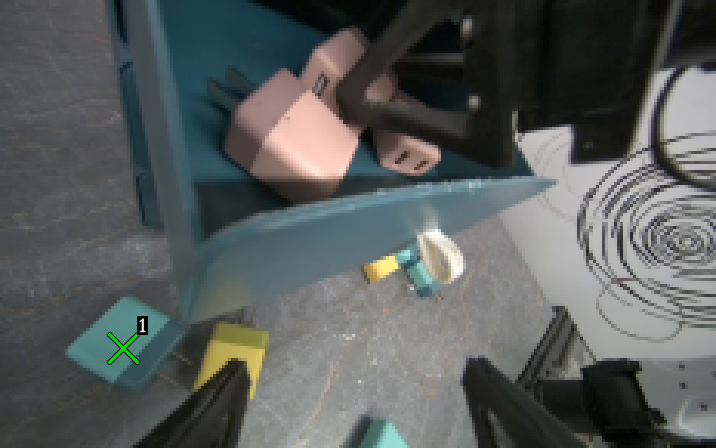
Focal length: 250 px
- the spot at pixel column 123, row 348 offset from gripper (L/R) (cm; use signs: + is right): -14.4
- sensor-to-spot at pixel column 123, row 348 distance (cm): 15.5
